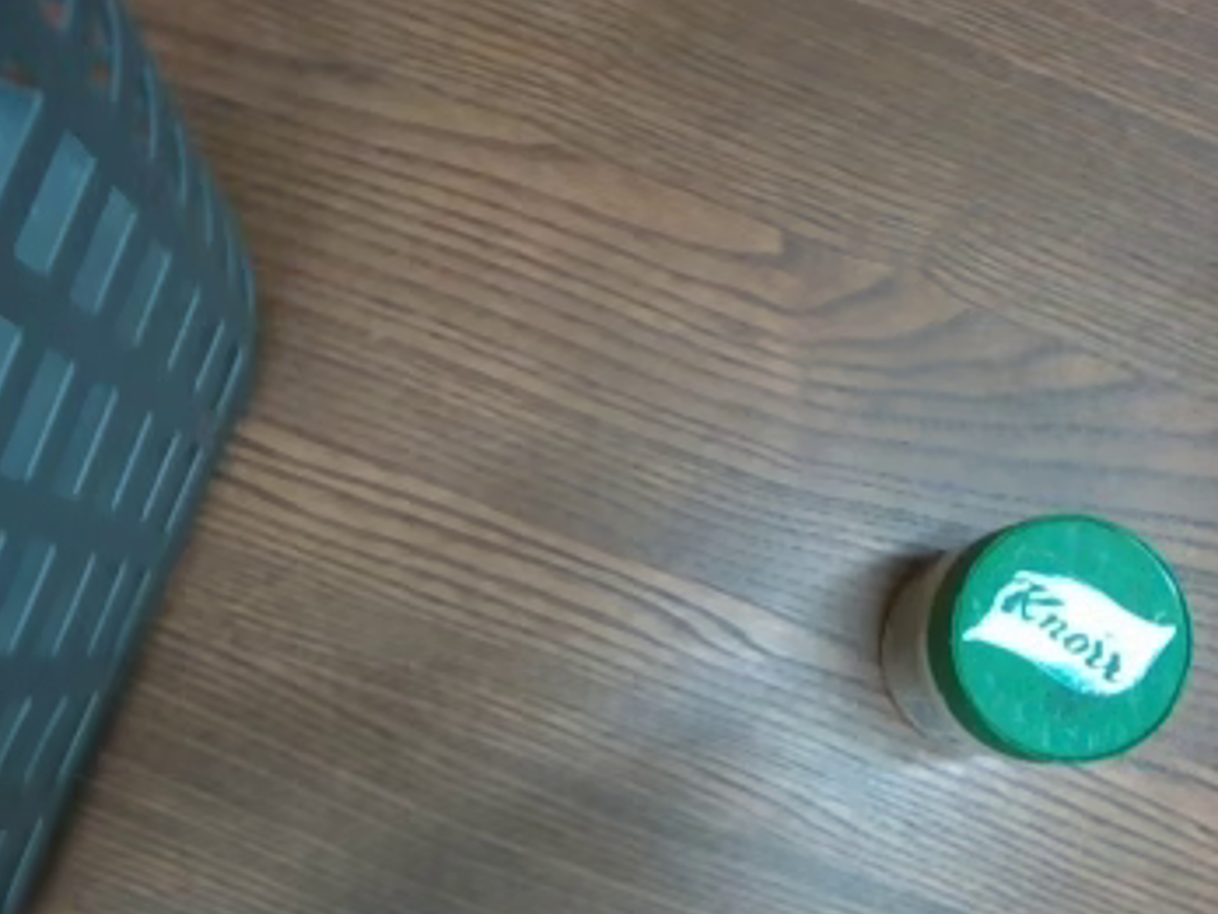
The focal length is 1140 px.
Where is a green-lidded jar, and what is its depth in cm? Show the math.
Location: (1037, 653)
Opposite edges: (1037, 520), (1037, 761)
Size in pixels = 761 - 520 = 241 px
Real size ~ 6.3 cm
Depth = focal length * real size / size in pixels = 1140 * 6.3 / 241 = 29.8 cm
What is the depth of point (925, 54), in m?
0.394
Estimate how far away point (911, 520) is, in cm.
38.1
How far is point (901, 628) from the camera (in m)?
0.343
